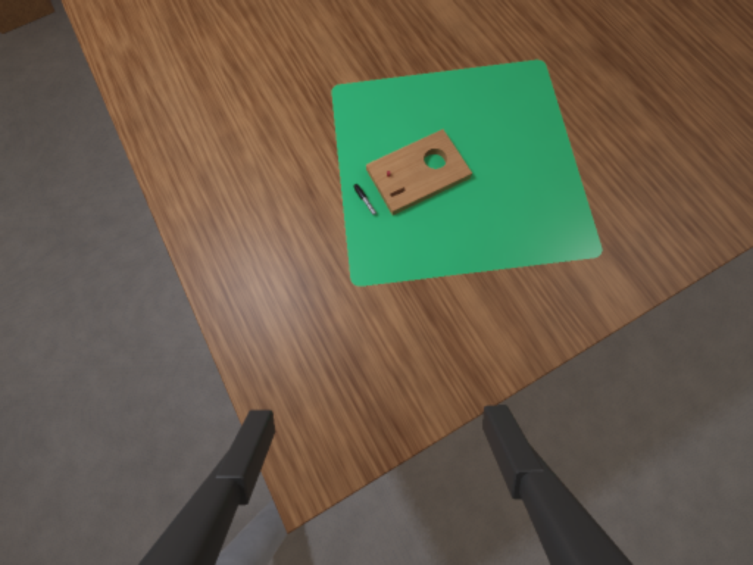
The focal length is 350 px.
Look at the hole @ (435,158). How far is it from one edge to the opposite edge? 3.3 centimetres.
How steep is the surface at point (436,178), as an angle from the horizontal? 1 degree.
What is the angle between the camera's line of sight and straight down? 15 degrees.
